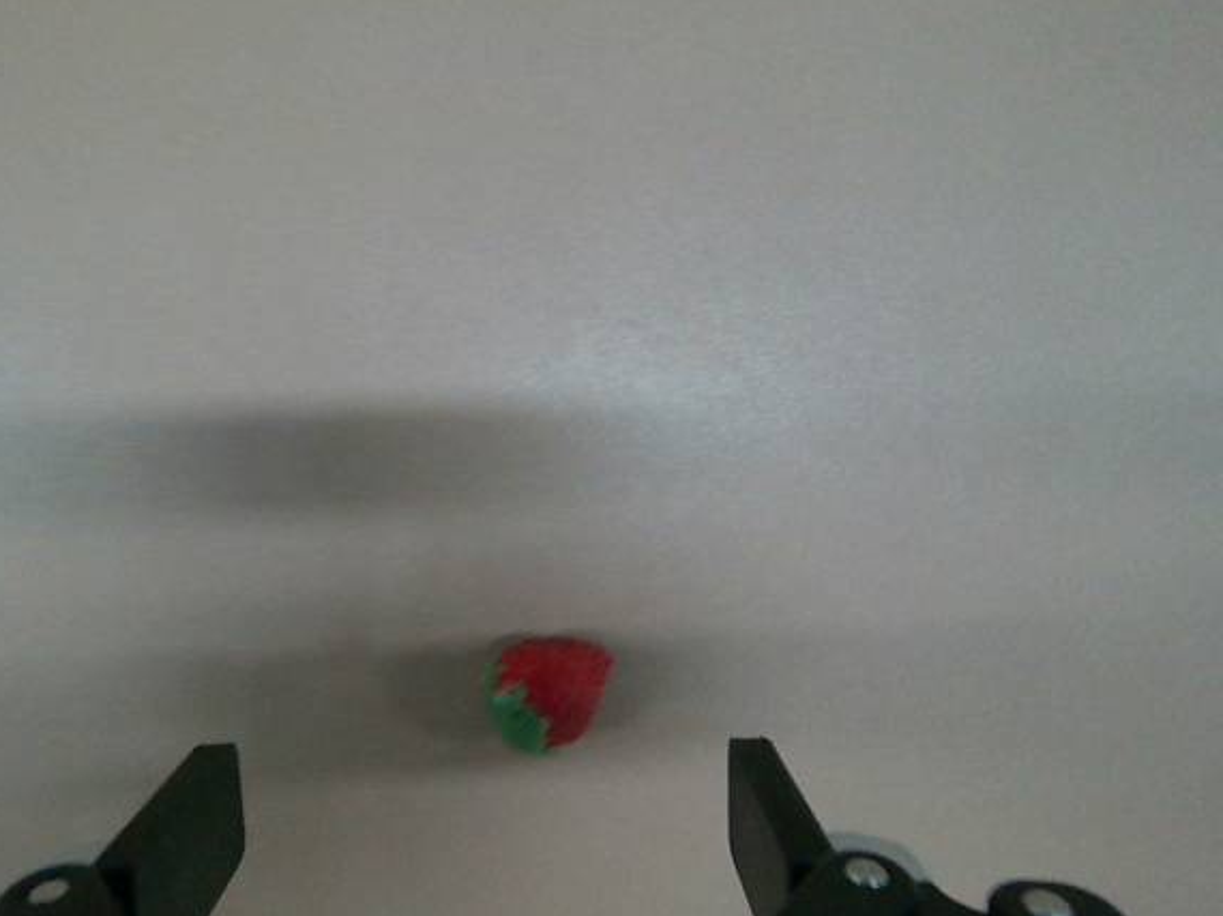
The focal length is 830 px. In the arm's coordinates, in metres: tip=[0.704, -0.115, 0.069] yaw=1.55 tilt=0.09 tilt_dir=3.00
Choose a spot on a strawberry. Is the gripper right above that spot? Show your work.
Strawberry: at (552, 693)
Where the gripper would land: (496, 681)
Error right in the picture ≈ 0.014 m
Error up in the picture ≈ -0.003 m
Picture right, in the arm's axes = (cos(yaw), sin(yaw)) = (cos(1.55), sin(1.55)) = (0.021, 1.000)
Picture up, in the arm's axes = (-sin(yaw), cos(yaw)) = (-1.000, 0.021)
Move = error right · picture right + error up · picture up = 0.014 · (0.021, 1.000) + (-0.003) · (-1.000, 0.021) = (0.003, 0.014) m
Goal = tip + move = (0.704, -0.115) + (0.003, 0.014) = (0.707, -0.101) m
Distance to move = √(0.003² + 0.014²) = 0.014 m
Lined up (within 0.02 m)? 0.014 < 0.02, so yes
